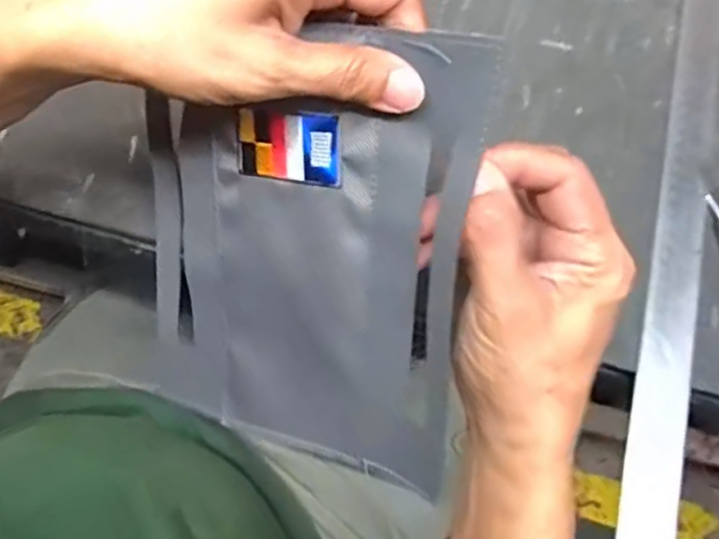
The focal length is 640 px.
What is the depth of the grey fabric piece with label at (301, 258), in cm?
30.1
